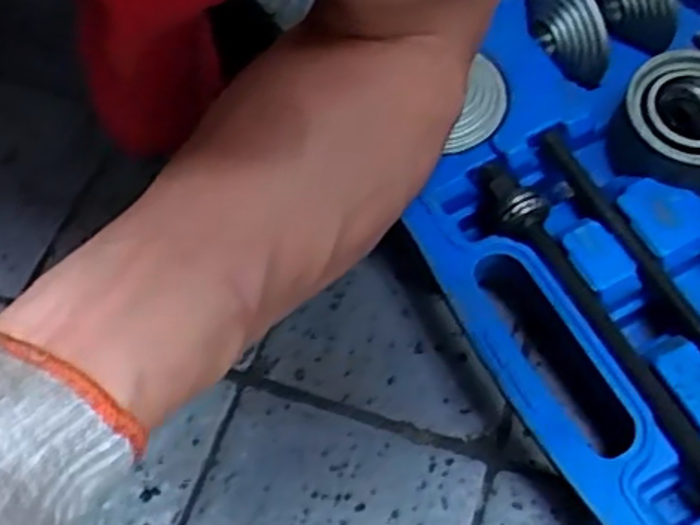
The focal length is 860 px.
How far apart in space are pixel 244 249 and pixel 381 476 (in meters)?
0.230

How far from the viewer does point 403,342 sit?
1.708 ft

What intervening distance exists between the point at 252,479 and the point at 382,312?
12.5 cm

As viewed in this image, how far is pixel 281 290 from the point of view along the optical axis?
12.38 inches

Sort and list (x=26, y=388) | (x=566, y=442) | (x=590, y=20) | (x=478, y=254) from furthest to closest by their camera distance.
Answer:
(x=590, y=20) → (x=478, y=254) → (x=566, y=442) → (x=26, y=388)

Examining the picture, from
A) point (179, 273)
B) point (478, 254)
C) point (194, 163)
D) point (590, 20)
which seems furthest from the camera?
point (590, 20)

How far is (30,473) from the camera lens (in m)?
0.232

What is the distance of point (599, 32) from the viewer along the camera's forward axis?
0.532 m

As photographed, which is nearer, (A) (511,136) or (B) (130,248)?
(B) (130,248)

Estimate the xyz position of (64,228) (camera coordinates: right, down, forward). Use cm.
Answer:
(-18.5, -2.2, 56.7)

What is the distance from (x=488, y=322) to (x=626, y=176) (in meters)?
0.136

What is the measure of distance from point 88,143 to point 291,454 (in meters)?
0.257

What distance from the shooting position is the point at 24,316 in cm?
27.7

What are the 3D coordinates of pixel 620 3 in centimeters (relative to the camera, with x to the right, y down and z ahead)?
(17.8, -17.1, 56.2)

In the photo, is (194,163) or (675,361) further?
(675,361)

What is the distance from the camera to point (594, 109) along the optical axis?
1.786 ft

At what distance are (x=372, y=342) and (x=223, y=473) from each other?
0.379 ft

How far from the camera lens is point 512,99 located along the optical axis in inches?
21.40

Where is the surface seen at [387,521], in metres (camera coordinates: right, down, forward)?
(0.021, 0.144, 0.479)

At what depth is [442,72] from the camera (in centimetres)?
36.2

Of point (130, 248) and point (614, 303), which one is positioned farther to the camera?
point (614, 303)

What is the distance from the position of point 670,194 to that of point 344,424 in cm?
23.4

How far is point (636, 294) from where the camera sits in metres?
0.487
